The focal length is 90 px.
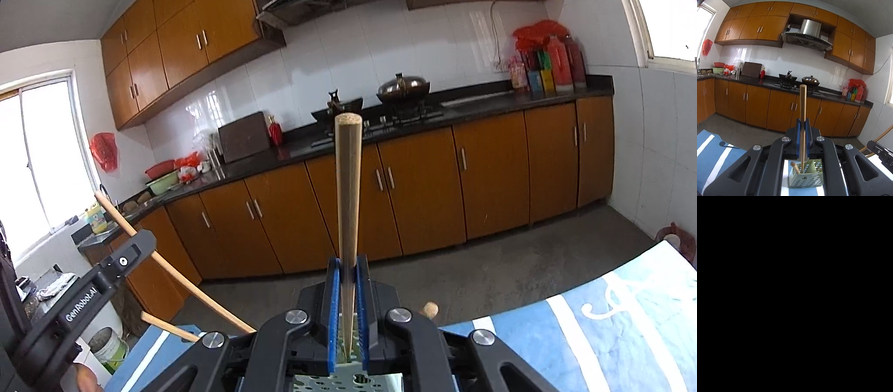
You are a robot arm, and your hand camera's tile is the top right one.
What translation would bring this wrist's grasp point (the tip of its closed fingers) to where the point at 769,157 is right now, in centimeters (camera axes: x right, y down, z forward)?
(-3.0, 0.8, -7.4)

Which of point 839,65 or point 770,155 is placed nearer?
point 770,155

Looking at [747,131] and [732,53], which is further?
[732,53]

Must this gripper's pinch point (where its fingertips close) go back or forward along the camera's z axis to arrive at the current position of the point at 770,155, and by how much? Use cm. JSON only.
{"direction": "back", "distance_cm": 7.2}

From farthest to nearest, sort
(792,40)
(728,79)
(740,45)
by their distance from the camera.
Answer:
(740,45)
(792,40)
(728,79)

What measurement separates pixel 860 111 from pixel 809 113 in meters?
1.031

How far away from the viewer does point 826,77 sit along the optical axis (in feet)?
6.153

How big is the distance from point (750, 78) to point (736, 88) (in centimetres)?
39.2

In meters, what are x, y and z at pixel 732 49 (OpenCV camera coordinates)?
(-1.557, -1.161, 1.652)

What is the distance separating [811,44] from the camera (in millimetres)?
1500

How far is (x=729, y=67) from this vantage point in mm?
1629

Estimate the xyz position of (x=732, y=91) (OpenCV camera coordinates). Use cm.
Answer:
(-104.1, -11.4, 128.9)

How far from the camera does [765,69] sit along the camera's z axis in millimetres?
1798

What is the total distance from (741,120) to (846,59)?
7.181 feet

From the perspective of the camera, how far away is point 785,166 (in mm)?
314

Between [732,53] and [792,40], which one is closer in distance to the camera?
[792,40]

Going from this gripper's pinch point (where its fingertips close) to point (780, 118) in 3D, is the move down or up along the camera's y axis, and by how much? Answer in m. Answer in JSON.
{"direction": "down", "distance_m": 0.286}

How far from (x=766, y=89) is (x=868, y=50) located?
7.282 ft

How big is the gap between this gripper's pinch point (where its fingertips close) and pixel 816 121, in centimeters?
143.0

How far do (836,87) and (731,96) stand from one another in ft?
7.014

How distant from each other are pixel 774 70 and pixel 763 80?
33.0cm

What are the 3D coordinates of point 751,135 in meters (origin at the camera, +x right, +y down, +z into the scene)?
(-0.698, 0.591, 1.269)

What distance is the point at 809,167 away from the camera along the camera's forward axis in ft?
0.798

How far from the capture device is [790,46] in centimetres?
170.7

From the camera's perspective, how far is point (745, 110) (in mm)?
1378

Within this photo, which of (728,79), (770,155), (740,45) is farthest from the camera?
(740,45)

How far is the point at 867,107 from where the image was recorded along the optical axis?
144.1cm
